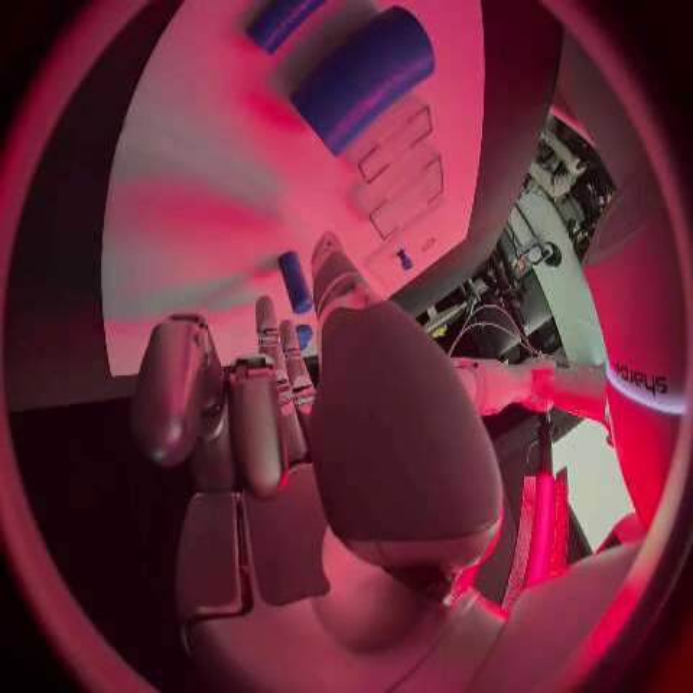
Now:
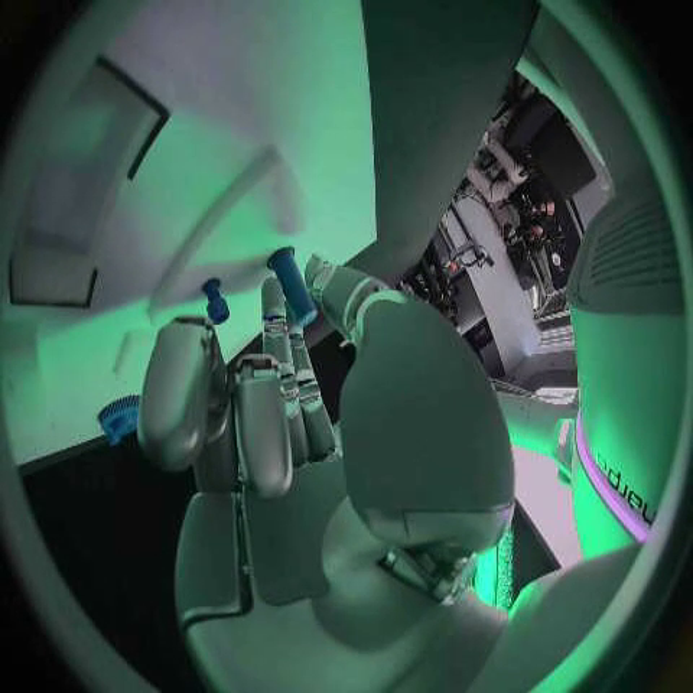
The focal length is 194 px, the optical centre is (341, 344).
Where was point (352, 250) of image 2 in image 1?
[452, 244]
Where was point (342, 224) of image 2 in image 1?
[453, 228]
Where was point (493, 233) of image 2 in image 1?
[558, 229]
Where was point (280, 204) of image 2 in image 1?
[435, 217]
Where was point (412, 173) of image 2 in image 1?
[488, 198]
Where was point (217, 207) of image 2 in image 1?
[419, 215]
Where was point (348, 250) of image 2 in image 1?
[450, 244]
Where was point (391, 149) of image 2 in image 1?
[480, 190]
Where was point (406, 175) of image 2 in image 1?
[485, 200]
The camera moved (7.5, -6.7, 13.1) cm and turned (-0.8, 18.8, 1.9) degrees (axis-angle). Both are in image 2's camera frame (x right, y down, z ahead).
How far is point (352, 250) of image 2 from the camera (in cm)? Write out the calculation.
In image 1: (452, 244)
Lens distortion: too large to triangulate
Depth ≈ 20.9 cm
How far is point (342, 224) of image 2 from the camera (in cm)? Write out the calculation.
In image 1: (453, 228)
Lens distortion: too large to triangulate
Depth ≈ 15.3 cm
